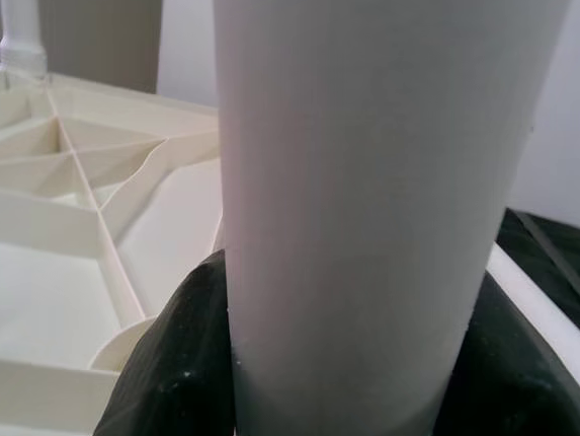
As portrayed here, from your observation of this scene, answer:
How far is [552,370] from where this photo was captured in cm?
5.5

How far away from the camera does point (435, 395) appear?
6.0 cm

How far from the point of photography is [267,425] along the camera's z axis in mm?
62

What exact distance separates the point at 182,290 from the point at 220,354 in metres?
0.01

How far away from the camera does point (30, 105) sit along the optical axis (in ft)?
1.35

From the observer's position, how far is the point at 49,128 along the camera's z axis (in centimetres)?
36.2

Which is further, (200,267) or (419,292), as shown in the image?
(200,267)

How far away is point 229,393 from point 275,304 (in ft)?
0.06

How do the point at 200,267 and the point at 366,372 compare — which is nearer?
the point at 366,372

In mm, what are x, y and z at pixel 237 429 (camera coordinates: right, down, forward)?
(-9, 35, 67)

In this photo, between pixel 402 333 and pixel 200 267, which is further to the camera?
pixel 200 267

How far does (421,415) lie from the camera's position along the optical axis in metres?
0.06

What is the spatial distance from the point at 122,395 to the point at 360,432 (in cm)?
3.4

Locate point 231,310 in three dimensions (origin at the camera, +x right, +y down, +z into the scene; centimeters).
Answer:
(-0.9, 1.4, 6.1)

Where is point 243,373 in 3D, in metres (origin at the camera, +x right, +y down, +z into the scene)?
(-0.007, 0.023, 0.062)

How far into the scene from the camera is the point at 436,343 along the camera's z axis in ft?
0.18

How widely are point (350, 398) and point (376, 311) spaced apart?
0.54 inches

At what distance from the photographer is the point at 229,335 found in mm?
63

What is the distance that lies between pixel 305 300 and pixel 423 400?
0.079 ft

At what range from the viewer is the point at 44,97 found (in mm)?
421
